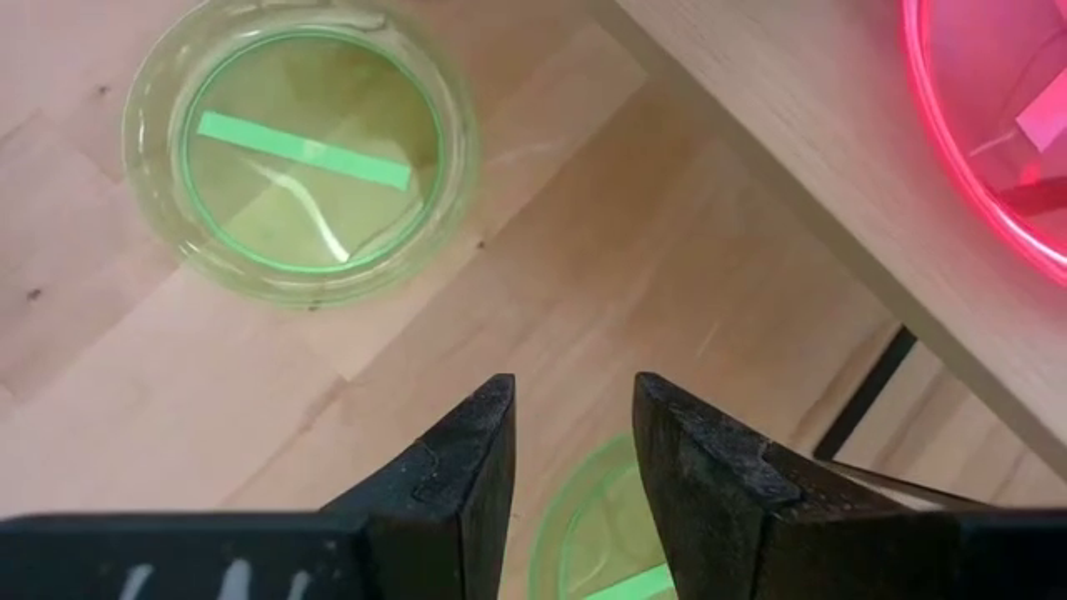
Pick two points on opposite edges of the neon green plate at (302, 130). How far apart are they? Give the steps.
Real span ≈ 16.3 cm
Opposite edges: (124, 153), (477, 153)
Span in the image = 477 - 124 = 353 px
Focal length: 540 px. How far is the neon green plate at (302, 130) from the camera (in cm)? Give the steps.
Depth = focal length × real span / span in the image = 540 × 16.3 / 353 = 24.9 cm
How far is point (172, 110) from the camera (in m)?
0.251
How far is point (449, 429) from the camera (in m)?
0.078
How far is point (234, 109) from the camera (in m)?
0.256
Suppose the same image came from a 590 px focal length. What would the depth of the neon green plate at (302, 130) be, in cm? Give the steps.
Depth = focal length × real span / span in the image = 590 × 16.3 / 353 = 27.2 cm
